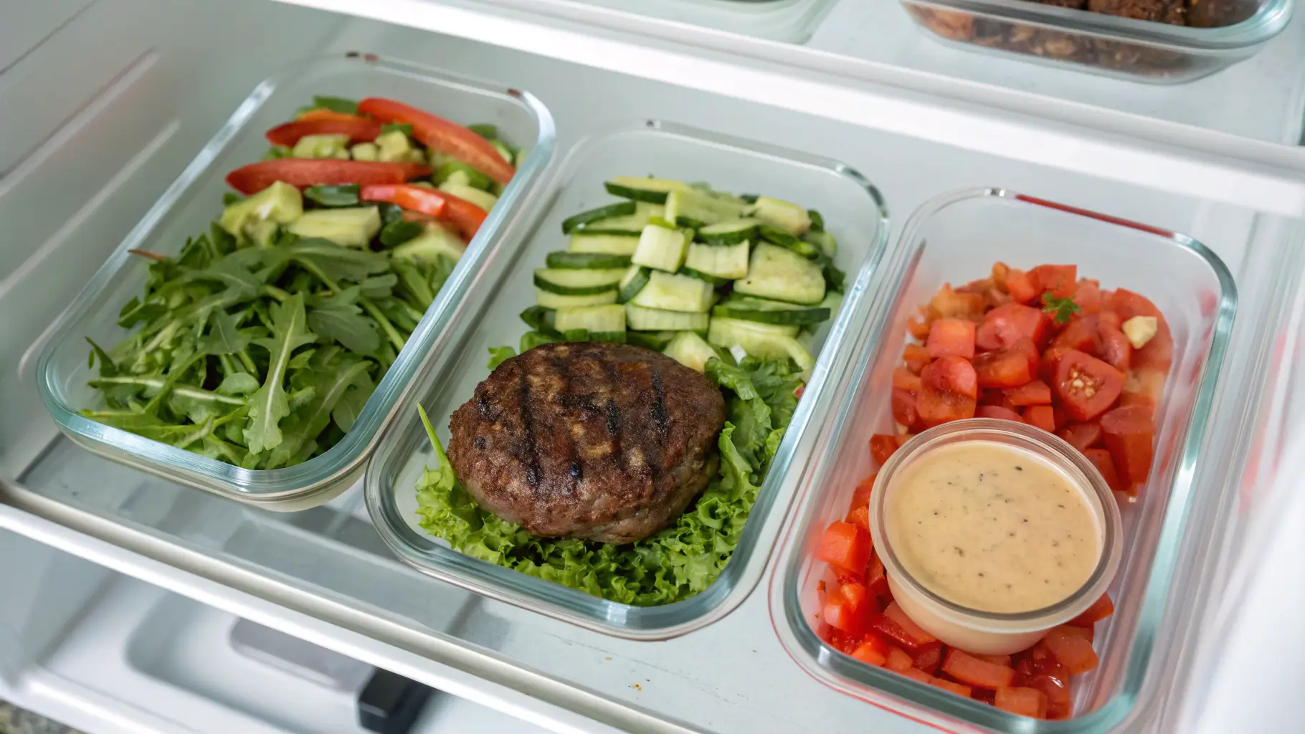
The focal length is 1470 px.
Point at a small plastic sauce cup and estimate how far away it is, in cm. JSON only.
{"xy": [992, 622], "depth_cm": 43.2}
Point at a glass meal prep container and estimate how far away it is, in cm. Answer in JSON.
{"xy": [505, 325], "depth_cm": 56.9}
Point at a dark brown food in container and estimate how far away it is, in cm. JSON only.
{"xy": [587, 439], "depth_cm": 49.6}
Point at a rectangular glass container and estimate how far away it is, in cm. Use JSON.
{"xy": [205, 208], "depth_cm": 60.6}
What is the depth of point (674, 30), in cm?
42.3
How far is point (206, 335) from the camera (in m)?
0.555
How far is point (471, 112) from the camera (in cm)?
64.0
